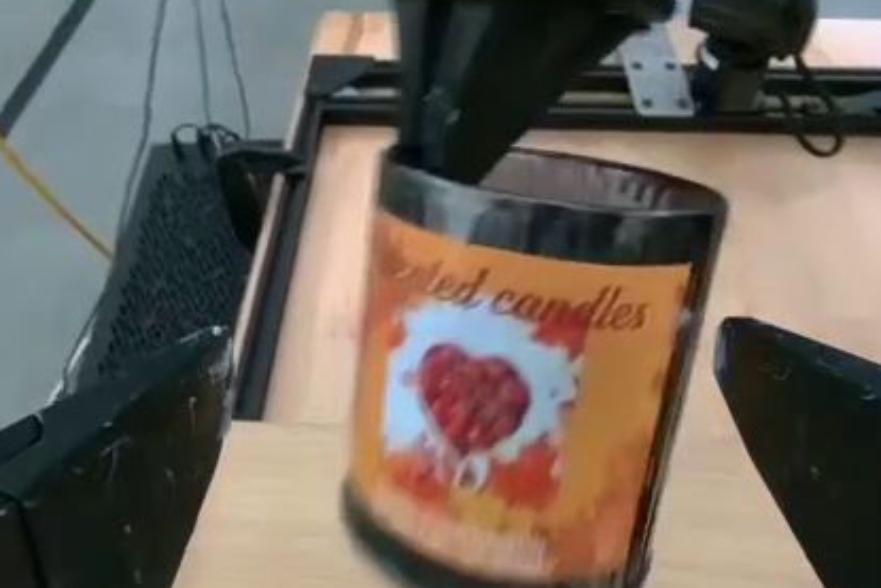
The cup @ (x=540, y=268) is the target. How far do I shift sideways and vertically to align?
Answer: 0.5 in to the right and 0.3 in up
What's the forward offset of the orange label @ (x=516, y=342) from the fingertips along the tool axis?
Answer: 0.5 in
if the hand moves 1.3 in straight ahead, does it still fall short of the cup @ (x=540, y=268)
Answer: No
Compute the lateral displacement of the orange label @ (x=516, y=342) from the center of the fingertips.
Answer: 0.4 in to the right
